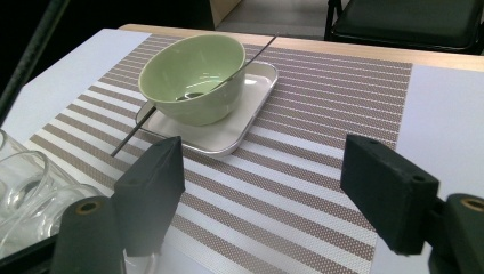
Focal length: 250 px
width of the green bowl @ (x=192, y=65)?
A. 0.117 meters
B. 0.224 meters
A
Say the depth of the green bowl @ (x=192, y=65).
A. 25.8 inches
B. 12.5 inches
B
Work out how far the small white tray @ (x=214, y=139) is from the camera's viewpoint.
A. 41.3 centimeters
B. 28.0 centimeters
B
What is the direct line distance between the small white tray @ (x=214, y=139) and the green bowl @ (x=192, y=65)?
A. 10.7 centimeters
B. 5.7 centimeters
A
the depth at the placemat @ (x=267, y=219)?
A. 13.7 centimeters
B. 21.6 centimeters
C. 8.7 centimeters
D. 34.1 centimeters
B
